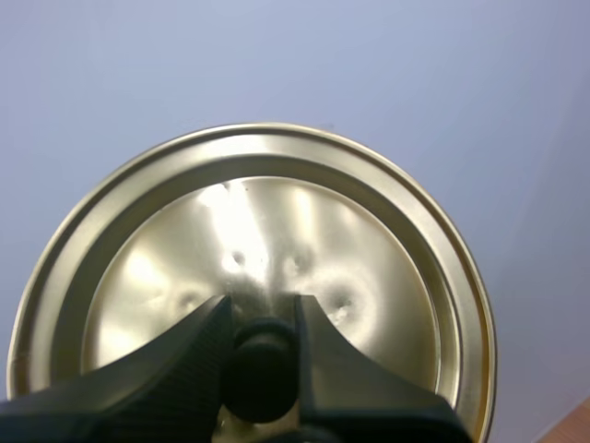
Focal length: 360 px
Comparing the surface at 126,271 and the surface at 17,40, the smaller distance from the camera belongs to the surface at 126,271.
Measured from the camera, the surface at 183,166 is 14 cm away.
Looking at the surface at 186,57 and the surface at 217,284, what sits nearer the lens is the surface at 217,284.
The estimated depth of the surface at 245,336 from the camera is 12 cm.
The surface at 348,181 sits 14 cm from the camera.
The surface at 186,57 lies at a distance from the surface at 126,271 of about 24 cm.
